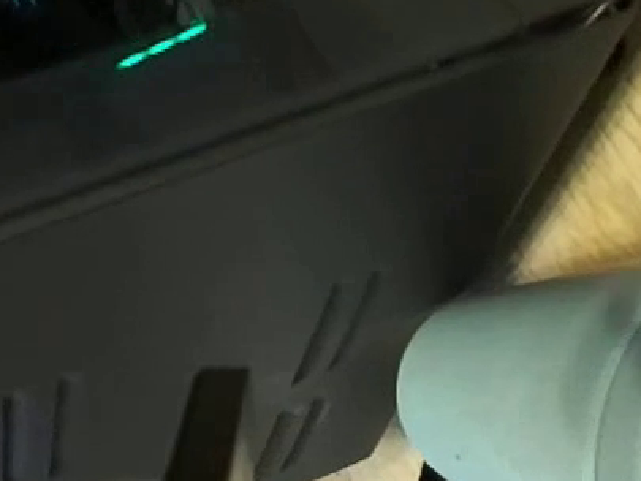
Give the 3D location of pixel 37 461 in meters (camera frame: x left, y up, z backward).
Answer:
(0.071, -0.055, -0.290)

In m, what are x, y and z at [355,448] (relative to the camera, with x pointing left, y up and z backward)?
(-0.013, -0.077, -0.425)

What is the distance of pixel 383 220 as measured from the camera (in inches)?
10.94

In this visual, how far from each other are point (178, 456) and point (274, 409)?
218 millimetres

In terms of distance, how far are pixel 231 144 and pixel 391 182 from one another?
0.052m

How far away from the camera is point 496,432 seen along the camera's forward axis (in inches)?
9.98

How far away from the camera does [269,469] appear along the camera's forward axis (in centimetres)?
39.0

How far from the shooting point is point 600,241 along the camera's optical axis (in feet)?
1.056

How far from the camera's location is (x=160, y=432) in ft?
1.030

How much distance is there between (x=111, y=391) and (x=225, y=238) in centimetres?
5.8

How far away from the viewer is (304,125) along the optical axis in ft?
0.745

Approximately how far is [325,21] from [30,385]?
0.102 m

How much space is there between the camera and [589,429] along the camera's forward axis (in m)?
0.210

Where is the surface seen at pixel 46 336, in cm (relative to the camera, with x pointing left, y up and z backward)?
(5.7, -2.0, -24.3)

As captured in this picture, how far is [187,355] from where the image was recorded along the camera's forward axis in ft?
0.932

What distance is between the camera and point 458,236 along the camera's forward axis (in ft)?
1.006

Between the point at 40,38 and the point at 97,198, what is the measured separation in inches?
1.62
